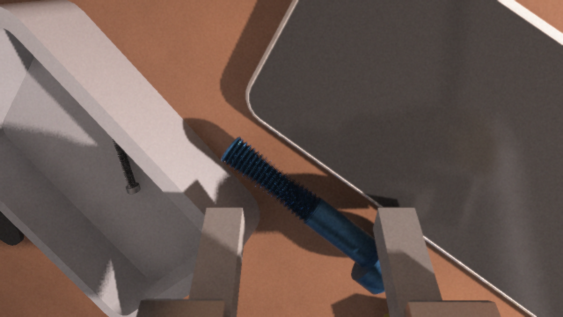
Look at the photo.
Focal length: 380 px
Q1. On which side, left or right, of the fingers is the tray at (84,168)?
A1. Left, I think.

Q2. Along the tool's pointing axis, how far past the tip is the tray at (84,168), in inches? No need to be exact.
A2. The tray at (84,168): 2 in.

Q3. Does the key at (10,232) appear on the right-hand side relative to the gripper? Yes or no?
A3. No

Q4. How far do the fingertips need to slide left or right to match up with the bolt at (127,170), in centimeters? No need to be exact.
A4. I'd say 8 cm left.

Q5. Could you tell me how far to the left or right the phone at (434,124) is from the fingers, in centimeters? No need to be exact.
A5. For the phone at (434,124): 4 cm right.

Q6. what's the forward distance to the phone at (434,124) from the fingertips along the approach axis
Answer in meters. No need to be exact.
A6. Around 0.01 m to go.

